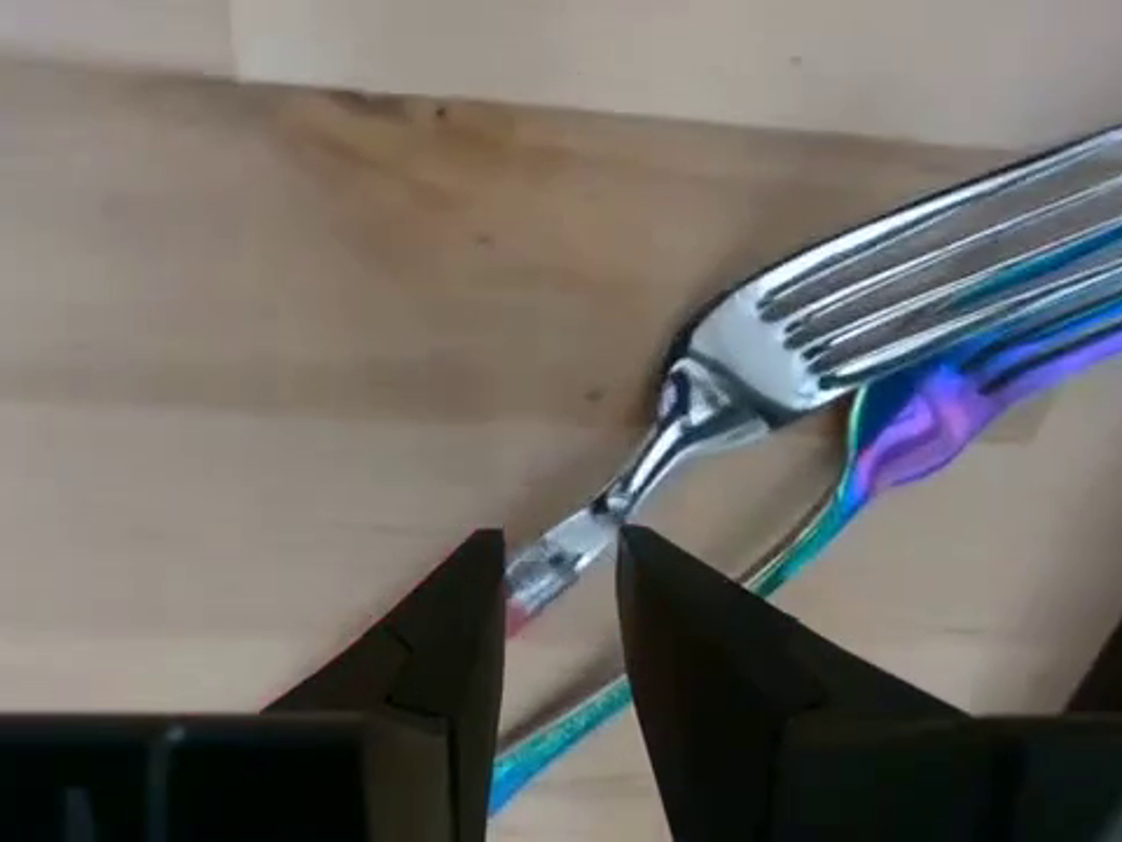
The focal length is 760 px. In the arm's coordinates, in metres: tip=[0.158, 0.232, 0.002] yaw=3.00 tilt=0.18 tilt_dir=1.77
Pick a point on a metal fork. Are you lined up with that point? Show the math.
Metal fork: at (919, 412)
Where the gripper would land: (557, 494)
Error right in the picture ≈ 0.054 m
Error up in the picture ≈ 0.015 m
Picture right, in the arm's axes = (cos(yaw), sin(yaw)) = (cos(3.00), sin(3.00)) = (-0.990, 0.141)
Picture up, in the arm's axes = (-sin(yaw), cos(yaw)) = (-0.141, -0.990)
Move = error right × picture right + error up × picture up = 0.054 × (-0.990, 0.141) + 0.015 × (-0.141, -0.990) = (-0.056, -0.007) m
Goal = tip + move = (0.158, 0.232) + (-0.056, -0.007) = (0.102, 0.225) m
Distance to move = √((-0.056)² + (-0.007)²) = 0.056 m
Lined up (within 0.02 m)? 0.056 ≥ 0.02, so no
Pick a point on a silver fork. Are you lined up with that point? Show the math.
Silver fork: at (816, 326)
Where the gripper would land: (557, 494)
Error right in the picture ≈ 0.036 m
Error up in the picture ≈ 0.029 m
Picture right, in the arm's axes = (cos(yaw), sin(yaw)) = (cos(3.00), sin(3.00)) = (-0.990, 0.141)
Picture up, in the arm's axes = (-sin(yaw), cos(yaw)) = (-0.141, -0.990)
Move = error right × picture right + error up × picture up = 0.036 × (-0.990, 0.141) + 0.029 × (-0.141, -0.990) = (-0.040, -0.024) m
Goal = tip + move = (0.158, 0.232) + (-0.040, -0.024) = (0.118, 0.208) m
Distance to move = √((-0.040)² + (-0.024)²) = 0.047 m
Lined up (within 0.02 m)? 0.047 ≥ 0.02, so no
